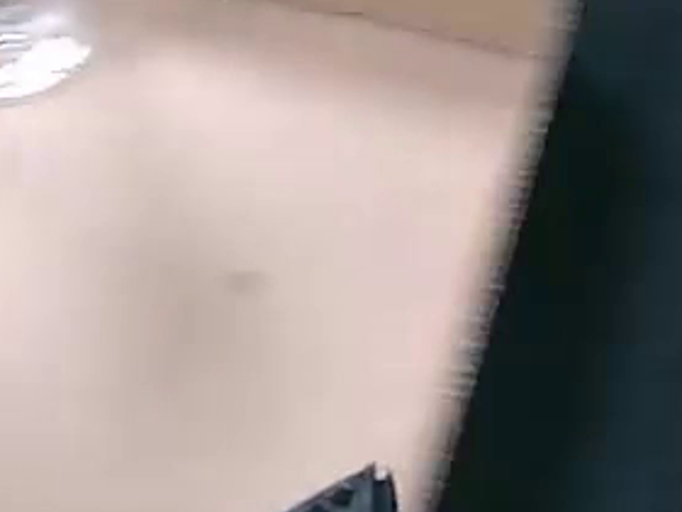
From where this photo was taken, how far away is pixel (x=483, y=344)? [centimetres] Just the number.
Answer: 22.7
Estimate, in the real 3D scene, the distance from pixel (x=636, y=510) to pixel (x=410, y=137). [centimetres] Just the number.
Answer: 9.3
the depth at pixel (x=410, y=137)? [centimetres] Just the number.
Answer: 24.2
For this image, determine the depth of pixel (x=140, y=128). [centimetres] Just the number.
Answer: 24.9
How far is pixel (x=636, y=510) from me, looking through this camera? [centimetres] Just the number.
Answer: 21.2
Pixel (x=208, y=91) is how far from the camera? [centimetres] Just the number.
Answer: 25.0
